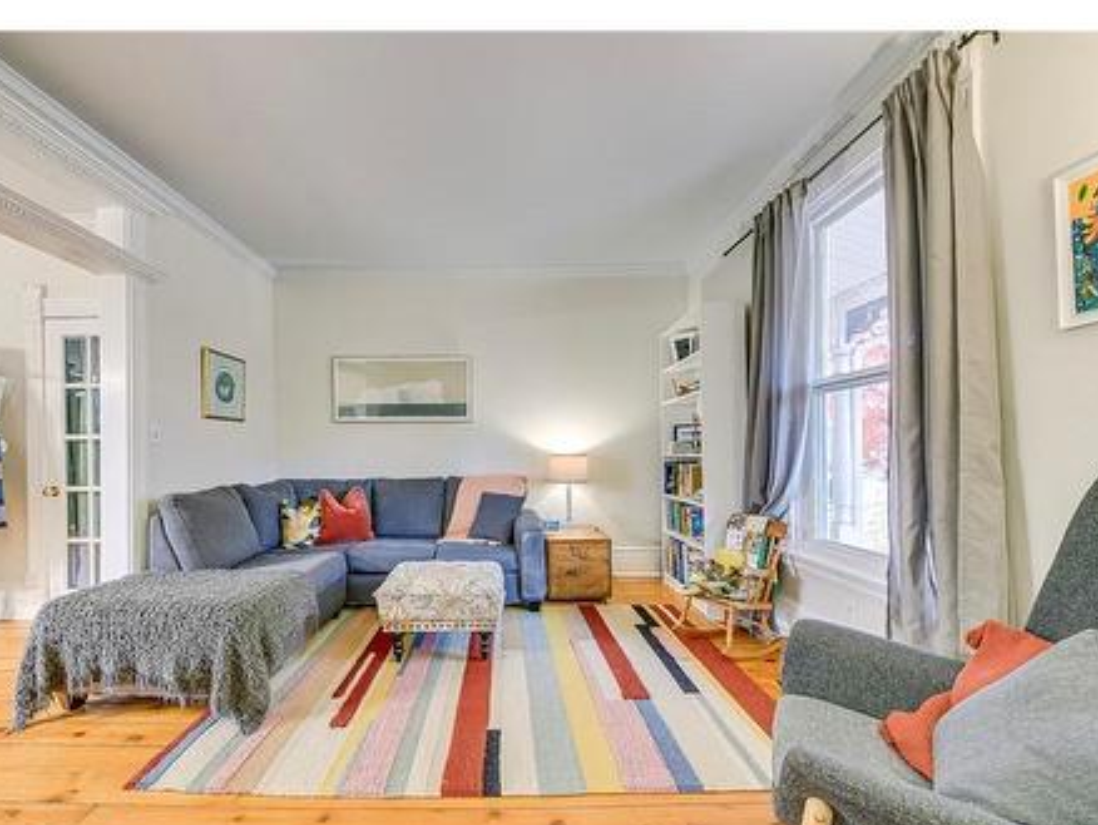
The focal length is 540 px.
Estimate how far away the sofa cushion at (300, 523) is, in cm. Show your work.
Edges: (303, 500), (302, 548)
Physical size: about 33.7 cm
Size in pixels = sqrt((303 - 302)^2 + (548 - 500)^2) = 48 px
Distance from the camera = focal length * physical size / size in pixels = 540 * 33.7 / 48 = 379.1 cm
